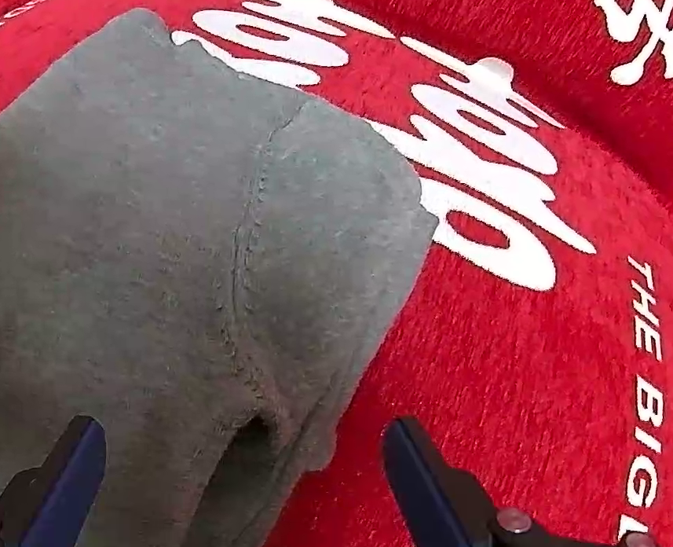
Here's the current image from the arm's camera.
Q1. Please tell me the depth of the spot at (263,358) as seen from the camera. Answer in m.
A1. The spot at (263,358) sits about 0.165 meters away.

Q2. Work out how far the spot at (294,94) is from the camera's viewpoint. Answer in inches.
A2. 10.4 inches, roughly.

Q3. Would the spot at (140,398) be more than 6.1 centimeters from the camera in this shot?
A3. yes

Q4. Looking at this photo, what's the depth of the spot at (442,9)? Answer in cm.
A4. Roughly 39.0 centimeters from the viewpoint.

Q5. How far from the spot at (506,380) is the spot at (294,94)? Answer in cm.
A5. Around 19.5 centimeters, point to point.

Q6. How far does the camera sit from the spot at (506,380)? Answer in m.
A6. 0.240 meters, roughly.

